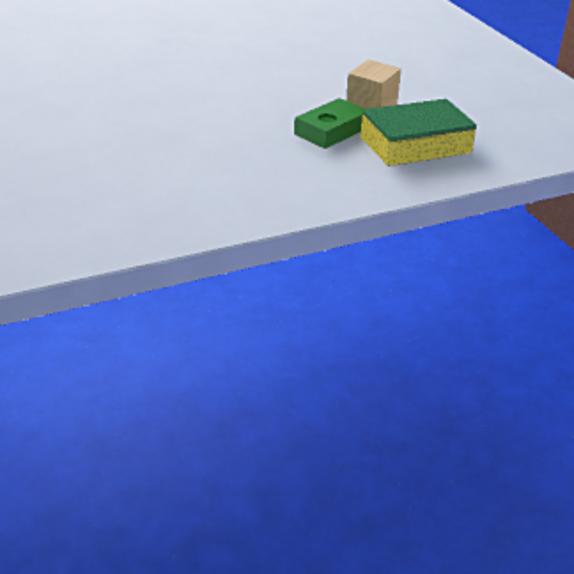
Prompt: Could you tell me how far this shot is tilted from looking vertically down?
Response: About 53 degrees.

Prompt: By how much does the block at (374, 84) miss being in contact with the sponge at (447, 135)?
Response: About 2.6 cm.

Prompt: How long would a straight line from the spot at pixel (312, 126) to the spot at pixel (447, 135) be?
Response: About 14.7 cm.

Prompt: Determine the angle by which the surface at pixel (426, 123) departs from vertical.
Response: About 89 degrees.

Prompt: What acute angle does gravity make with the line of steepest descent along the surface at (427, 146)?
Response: About 1 degree.

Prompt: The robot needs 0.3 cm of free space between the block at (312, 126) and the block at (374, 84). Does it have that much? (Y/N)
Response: Y.

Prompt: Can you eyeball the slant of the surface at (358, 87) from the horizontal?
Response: About 89 degrees.

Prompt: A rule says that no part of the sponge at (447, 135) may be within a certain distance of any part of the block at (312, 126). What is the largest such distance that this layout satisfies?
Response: About 1.0 cm.

